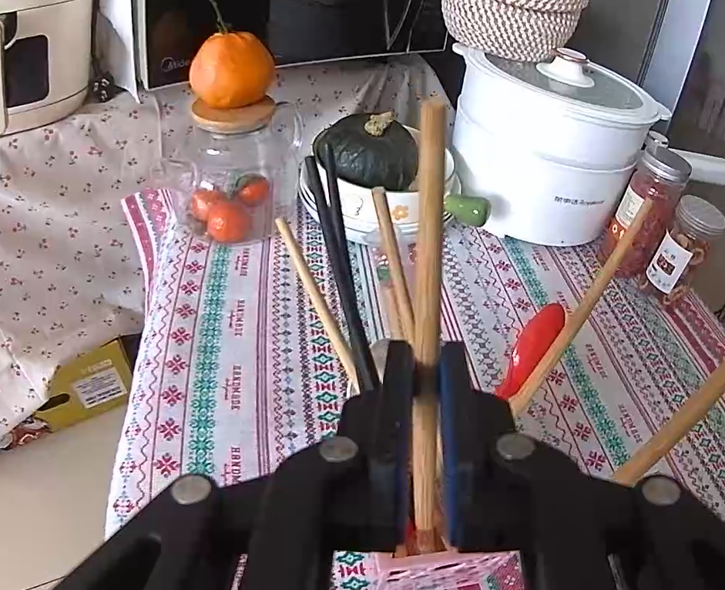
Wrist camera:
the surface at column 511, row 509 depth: 7 centimetres
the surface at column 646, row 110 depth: 40 centimetres
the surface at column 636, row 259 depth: 46 centimetres
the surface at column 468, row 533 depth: 7 centimetres
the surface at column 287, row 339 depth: 38 centimetres
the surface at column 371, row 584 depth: 25 centimetres
